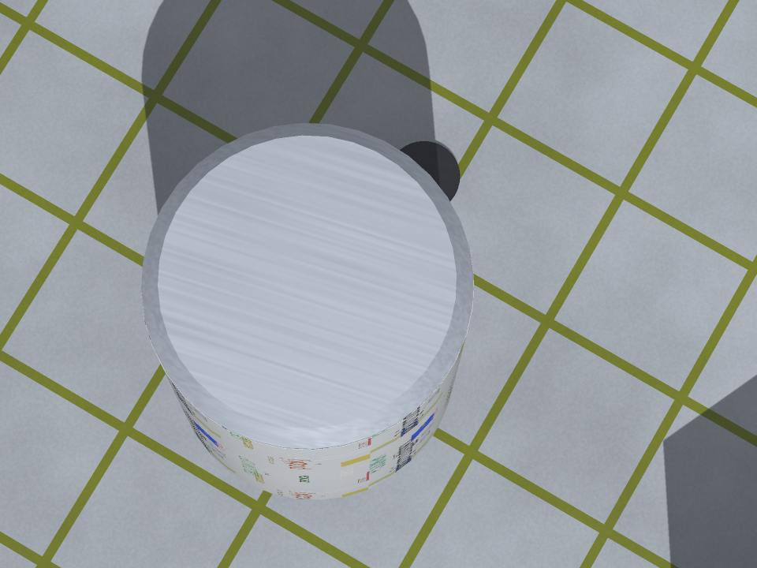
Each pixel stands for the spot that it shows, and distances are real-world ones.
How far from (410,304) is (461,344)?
0.015 metres

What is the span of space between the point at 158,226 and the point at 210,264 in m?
0.015

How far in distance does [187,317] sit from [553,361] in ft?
0.467

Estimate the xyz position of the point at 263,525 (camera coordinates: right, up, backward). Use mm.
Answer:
(-30, -63, -614)

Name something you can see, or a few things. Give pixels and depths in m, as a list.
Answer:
- can (309, 307): 0.514 m

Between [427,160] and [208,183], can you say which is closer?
[208,183]

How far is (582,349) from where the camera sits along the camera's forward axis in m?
0.625

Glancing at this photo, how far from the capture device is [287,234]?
0.517 m

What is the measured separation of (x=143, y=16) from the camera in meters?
0.642

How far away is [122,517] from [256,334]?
120mm

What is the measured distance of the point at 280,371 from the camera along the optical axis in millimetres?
511

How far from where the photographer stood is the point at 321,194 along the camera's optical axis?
0.519 metres

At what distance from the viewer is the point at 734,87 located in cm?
64.0

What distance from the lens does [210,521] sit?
2.015ft

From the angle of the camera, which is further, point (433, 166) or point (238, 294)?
point (433, 166)

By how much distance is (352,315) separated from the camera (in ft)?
1.685

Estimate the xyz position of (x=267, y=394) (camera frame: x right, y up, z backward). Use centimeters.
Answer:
(-2.4, -2.4, -51.0)
